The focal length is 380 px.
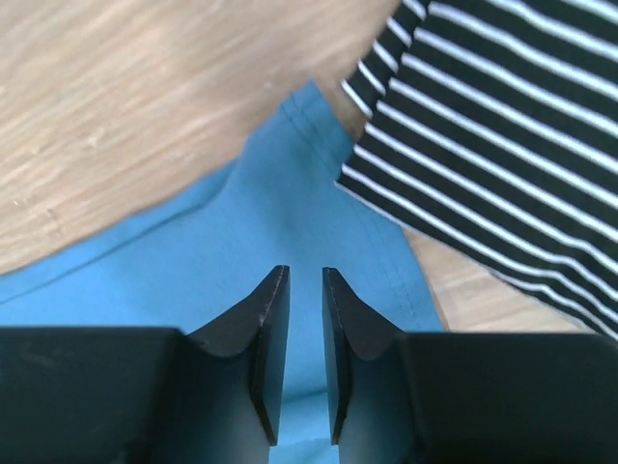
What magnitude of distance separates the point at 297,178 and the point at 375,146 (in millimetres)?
44

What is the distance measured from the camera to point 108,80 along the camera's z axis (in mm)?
190

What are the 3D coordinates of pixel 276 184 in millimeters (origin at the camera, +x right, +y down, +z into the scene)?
(-16, -22, 179)

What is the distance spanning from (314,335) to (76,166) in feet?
0.529

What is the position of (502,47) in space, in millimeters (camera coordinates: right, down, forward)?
(65, -62, 127)

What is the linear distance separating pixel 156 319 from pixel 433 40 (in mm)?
204

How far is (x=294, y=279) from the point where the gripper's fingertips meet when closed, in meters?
0.049

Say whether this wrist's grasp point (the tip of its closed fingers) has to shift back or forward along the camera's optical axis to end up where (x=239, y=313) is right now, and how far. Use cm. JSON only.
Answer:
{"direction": "back", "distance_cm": 5.5}

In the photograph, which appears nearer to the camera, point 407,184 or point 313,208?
point 407,184

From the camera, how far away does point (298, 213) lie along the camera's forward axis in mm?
185

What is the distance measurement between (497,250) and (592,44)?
75 millimetres

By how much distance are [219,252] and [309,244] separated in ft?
0.162

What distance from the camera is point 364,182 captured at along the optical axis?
0.156 metres

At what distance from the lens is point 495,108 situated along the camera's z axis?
0.133 meters

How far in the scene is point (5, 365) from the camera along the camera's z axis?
3.2 cm

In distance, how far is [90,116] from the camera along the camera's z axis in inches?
7.78

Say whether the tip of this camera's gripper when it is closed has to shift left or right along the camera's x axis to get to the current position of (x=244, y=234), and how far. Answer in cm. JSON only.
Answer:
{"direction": "left", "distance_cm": 3.0}

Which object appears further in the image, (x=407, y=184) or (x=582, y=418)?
(x=407, y=184)

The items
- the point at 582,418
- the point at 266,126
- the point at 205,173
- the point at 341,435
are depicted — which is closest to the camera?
the point at 582,418

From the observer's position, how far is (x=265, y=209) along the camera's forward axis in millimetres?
183

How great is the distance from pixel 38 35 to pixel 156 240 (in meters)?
0.119

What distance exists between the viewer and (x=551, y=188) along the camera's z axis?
133mm

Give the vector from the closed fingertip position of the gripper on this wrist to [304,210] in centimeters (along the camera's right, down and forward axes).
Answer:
(0.0, -2.8, 3.5)

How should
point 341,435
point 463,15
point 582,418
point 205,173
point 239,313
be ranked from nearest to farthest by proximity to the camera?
point 582,418, point 341,435, point 239,313, point 463,15, point 205,173

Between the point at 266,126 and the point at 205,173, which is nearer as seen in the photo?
the point at 266,126

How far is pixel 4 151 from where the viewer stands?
0.214 metres

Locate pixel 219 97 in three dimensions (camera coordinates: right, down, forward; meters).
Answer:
(-0.044, -0.065, 0.181)
